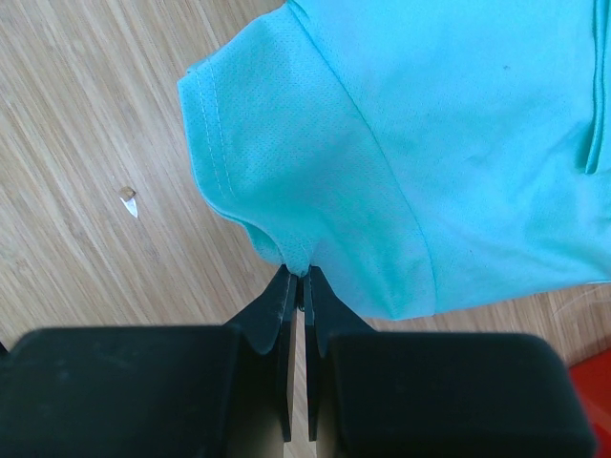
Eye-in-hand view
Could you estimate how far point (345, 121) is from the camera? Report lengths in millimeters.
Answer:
About 189 mm.
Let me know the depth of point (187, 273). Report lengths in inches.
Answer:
Its depth is about 7.9 in.
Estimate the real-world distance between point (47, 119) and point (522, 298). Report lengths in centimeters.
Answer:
About 28.1 cm, straight-line.
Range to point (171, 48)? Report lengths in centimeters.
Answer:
The depth is 17.6 cm.
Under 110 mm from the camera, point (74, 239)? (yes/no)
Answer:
No.
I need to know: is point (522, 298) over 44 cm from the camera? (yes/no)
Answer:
No.
